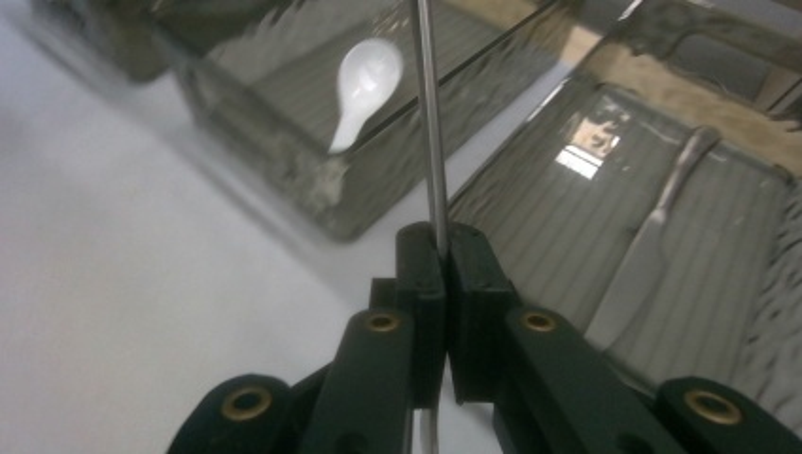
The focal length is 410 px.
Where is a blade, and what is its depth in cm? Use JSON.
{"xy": [642, 269], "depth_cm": 23.9}
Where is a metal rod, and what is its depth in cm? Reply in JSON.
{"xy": [441, 212], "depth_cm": 9.1}
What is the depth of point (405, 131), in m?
0.201
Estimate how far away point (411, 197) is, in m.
0.257
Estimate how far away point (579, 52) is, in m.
0.353
